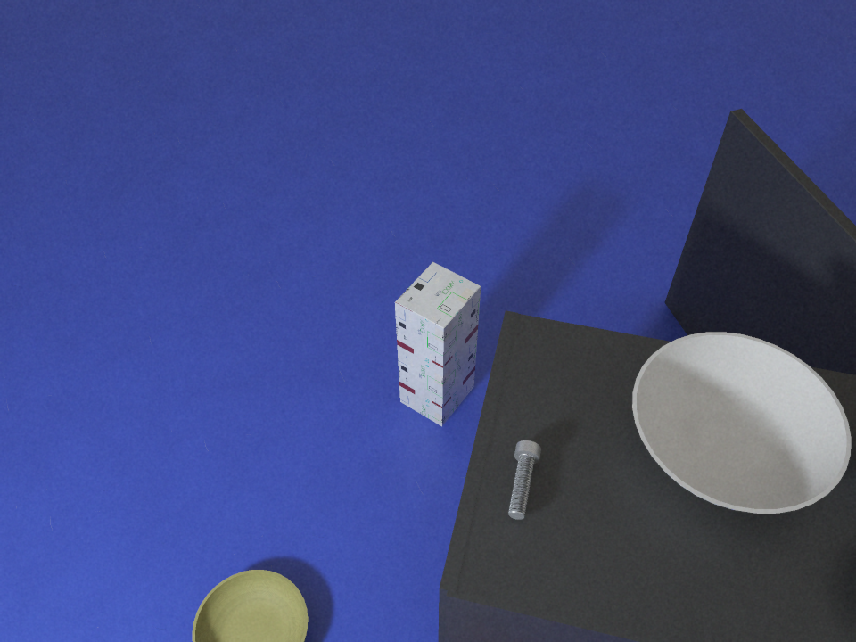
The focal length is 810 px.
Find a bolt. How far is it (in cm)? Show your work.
Pixel: (523, 476)
Opposite edges: (516, 519), (529, 441)
Size in pixels = sqrt((529 - 516)^2 + (519 - 441)^2) = 79 px
Real size ≈ 5.9 cm
Distance from the camera = focal length * real size / size in pixels = 810 * 5.9 / 79 = 60.5 cm
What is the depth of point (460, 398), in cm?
101.1
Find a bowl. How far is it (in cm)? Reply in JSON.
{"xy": [741, 423], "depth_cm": 62.3}
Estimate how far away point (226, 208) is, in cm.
124.8
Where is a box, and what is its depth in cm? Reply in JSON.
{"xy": [437, 341], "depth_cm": 87.5}
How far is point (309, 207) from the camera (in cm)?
124.8
